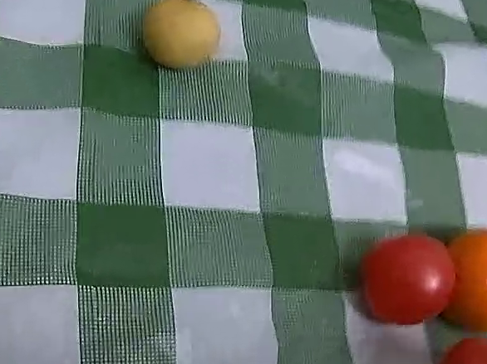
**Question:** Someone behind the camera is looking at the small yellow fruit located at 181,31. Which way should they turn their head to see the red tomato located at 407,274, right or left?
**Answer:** right

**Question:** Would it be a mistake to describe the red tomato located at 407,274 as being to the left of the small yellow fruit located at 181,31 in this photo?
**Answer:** yes

